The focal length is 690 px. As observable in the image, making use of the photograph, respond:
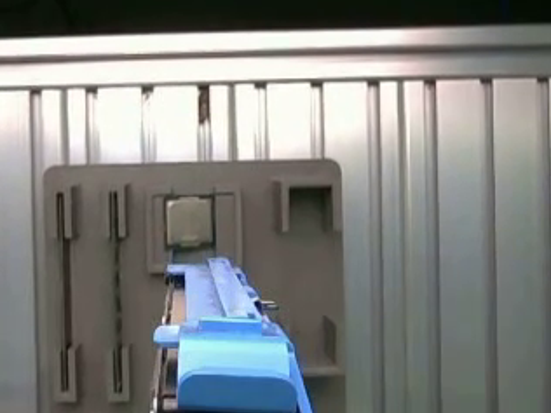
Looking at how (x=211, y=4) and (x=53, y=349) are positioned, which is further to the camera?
(x=211, y=4)

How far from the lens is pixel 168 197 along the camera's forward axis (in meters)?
0.468

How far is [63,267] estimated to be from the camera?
46.4 centimetres

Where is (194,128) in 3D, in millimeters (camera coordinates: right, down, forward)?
(-58, -56, 486)

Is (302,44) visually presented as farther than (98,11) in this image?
No

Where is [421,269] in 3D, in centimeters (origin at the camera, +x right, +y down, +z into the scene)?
(10.1, 4.4, 50.8)

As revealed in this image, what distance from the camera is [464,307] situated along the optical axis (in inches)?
20.18

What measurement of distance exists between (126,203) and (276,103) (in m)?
0.127

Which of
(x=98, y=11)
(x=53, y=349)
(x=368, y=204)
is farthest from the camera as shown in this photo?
(x=98, y=11)

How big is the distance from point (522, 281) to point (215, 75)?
26.2 centimetres

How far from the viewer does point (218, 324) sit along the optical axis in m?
0.126

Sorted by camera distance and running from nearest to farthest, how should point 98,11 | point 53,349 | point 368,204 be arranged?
point 53,349 → point 368,204 → point 98,11

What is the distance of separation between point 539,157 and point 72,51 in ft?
1.115

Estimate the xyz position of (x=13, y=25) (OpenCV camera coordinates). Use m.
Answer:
(-0.506, -0.351, 1.268)

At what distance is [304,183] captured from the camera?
0.453 metres

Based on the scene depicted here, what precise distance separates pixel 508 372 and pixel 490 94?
0.646 ft

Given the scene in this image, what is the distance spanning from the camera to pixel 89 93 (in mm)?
477

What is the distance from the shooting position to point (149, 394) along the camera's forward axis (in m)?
0.477

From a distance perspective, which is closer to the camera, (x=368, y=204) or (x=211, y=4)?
(x=368, y=204)

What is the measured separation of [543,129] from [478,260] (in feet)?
0.339

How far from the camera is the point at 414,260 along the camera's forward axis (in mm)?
507

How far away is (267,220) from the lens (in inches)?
19.03

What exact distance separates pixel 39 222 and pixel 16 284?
0.157 ft
